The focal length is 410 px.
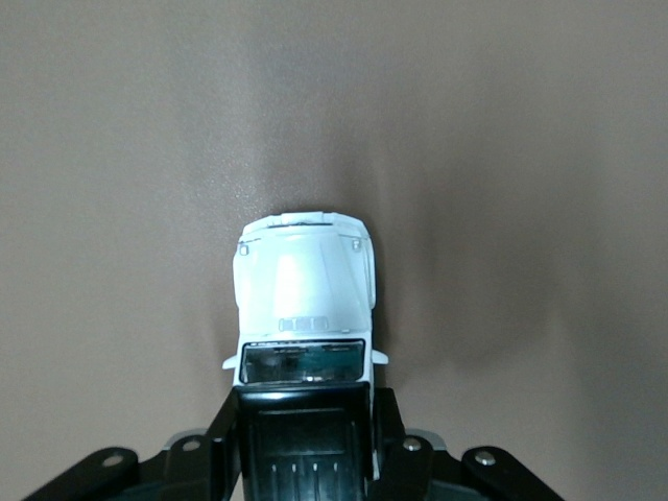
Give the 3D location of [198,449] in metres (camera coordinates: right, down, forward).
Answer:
(-0.039, 0.055, 0.114)

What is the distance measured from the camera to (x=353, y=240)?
147mm

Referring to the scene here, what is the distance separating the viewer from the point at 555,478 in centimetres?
17.8

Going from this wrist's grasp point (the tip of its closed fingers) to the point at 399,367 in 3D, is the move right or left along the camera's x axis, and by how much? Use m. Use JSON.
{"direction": "right", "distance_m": 0.037}

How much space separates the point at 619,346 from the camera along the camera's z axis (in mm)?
168

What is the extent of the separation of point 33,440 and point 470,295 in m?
0.204

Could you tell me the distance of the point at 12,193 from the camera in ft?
0.542

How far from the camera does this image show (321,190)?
6.38 inches

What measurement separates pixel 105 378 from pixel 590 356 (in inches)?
8.23

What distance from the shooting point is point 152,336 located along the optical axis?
0.173 metres

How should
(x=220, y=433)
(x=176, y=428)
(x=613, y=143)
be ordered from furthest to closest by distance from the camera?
(x=176, y=428) → (x=613, y=143) → (x=220, y=433)

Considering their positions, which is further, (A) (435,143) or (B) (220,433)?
(A) (435,143)

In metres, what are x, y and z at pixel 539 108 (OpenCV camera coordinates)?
(0.078, -0.057, 0.155)

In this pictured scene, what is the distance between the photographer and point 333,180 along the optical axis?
0.530 feet

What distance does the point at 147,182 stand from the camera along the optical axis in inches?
6.43

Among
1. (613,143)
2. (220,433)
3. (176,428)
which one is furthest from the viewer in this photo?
(176,428)

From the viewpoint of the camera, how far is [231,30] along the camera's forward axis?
15.4 cm

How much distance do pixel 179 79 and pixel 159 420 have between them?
0.145m

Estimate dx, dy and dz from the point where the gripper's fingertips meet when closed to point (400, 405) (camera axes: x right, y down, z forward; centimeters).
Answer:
(3.8, 0.3, 1.1)

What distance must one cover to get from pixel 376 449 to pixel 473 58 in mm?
147

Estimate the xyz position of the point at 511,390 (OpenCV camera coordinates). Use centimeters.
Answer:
(7.5, 5.8, 17.3)

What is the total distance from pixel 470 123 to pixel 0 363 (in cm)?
22.4

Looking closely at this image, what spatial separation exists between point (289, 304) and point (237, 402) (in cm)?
3.5

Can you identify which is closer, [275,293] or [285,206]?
[275,293]

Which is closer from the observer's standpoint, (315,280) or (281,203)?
(315,280)

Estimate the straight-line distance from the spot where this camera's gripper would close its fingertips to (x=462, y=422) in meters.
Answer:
0.067

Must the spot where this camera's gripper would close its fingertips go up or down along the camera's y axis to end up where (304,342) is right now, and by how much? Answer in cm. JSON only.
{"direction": "up", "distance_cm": 3.3}
